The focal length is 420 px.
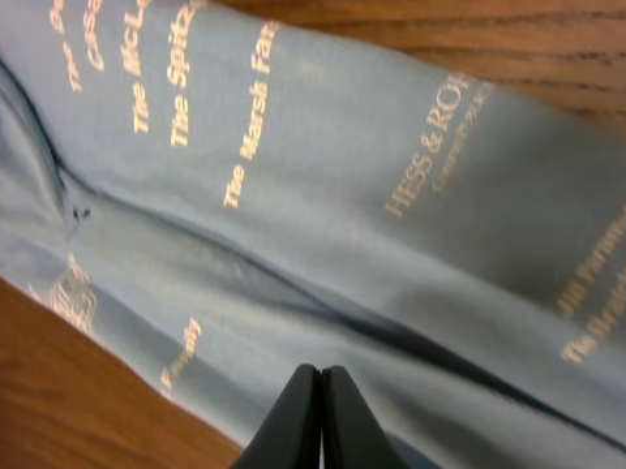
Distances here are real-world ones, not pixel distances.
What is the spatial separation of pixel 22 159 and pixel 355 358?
0.195 meters

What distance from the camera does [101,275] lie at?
0.208 metres

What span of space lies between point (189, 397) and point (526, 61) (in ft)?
0.595

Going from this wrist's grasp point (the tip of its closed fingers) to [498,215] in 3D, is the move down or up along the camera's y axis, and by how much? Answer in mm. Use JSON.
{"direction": "up", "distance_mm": 40}

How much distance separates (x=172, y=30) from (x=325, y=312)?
0.115 m

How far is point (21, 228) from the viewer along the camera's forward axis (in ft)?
0.765

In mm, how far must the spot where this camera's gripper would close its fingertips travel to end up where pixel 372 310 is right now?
57

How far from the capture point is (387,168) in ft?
0.454

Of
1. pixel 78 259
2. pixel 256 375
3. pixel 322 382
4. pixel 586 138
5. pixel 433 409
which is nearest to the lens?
pixel 322 382

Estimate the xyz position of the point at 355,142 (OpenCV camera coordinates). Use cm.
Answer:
(1.4, -3.1, 14.1)

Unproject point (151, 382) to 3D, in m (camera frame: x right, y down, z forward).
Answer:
(-0.075, 0.069, 0.197)

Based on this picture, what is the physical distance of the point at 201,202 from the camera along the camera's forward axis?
0.578ft

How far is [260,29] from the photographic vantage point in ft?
0.451

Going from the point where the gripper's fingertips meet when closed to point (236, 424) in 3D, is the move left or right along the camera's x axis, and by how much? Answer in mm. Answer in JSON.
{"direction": "left", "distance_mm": 33}

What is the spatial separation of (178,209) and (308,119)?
7.3cm

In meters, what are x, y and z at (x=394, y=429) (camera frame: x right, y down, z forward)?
(0.028, 0.068, 0.146)

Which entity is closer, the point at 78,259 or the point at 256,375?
the point at 256,375

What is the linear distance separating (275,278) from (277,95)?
0.224 feet

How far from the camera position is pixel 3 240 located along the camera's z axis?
24.7 cm

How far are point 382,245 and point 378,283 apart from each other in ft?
0.044

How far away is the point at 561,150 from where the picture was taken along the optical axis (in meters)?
0.117

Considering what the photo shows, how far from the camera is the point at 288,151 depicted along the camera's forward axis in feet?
0.502

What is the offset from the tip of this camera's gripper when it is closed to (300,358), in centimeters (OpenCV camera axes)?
(-0.6, 1.3, 6.6)

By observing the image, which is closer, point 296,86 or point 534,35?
point 534,35

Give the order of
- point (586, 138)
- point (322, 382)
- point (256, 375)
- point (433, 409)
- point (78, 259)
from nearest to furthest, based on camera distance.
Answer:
point (322, 382), point (586, 138), point (433, 409), point (256, 375), point (78, 259)

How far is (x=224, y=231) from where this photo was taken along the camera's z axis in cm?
17.3
